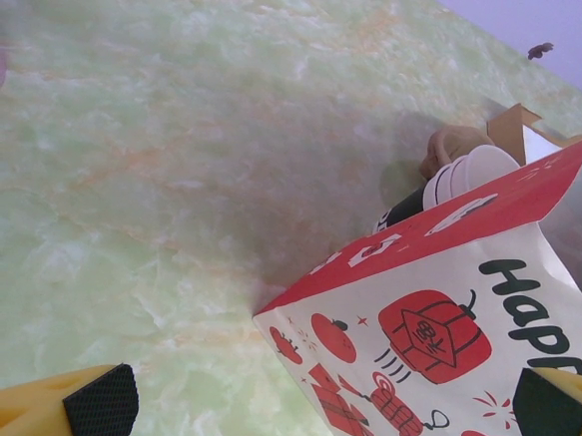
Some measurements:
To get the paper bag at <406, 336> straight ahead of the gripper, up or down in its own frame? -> Down
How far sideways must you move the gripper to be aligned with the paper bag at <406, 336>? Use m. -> Right: 0.041 metres
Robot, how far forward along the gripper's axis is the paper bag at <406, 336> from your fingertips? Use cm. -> About 7.8 centimetres
